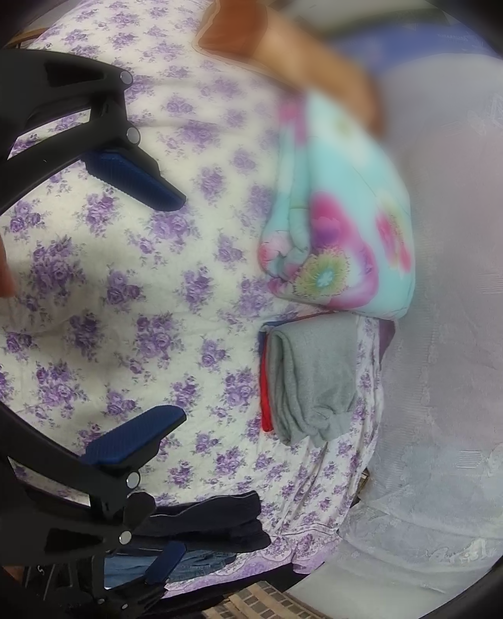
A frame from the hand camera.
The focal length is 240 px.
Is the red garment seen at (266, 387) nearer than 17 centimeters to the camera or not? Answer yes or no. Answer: No.
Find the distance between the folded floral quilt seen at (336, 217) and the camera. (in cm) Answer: Roughly 32.0 centimeters.
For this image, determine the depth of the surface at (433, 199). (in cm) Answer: Roughly 45.7 centimeters from the viewpoint.
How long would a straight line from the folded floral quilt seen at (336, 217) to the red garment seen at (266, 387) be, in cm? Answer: It comes to 30.5 centimeters.
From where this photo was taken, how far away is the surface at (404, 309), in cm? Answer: About 52.2 centimeters.
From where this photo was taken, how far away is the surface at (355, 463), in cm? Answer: Depth: 52.3 centimeters.
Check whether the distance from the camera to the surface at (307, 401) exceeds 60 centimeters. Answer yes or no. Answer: No.
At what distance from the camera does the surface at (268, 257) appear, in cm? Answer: 35.7 centimeters, roughly.
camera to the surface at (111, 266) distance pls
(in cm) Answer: It's about 24.9 centimeters away.
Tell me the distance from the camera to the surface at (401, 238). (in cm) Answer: About 45.7 centimeters from the camera.
